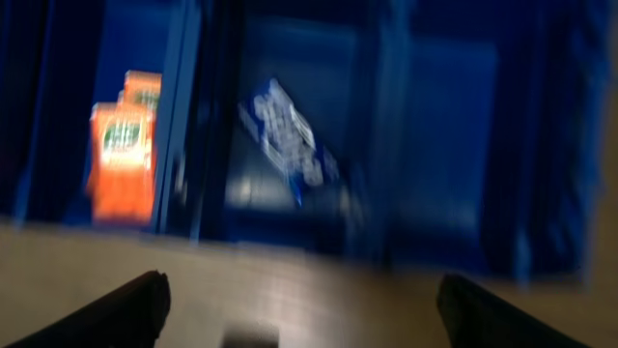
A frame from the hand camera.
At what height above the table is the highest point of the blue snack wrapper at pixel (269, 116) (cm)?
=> 1.6cm
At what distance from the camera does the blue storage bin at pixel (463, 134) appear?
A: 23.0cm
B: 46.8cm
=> A
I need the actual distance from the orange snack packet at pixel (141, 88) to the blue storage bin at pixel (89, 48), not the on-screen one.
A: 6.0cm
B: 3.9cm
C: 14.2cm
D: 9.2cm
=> B
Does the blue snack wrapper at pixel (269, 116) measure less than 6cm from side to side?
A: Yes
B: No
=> A
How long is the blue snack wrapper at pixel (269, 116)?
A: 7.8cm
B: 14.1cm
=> A
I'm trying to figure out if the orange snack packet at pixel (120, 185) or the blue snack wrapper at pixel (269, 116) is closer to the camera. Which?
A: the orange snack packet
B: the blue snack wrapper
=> A
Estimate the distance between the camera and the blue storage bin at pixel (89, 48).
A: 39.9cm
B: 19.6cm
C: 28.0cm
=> B
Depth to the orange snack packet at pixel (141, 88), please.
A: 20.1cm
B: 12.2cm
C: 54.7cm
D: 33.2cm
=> A
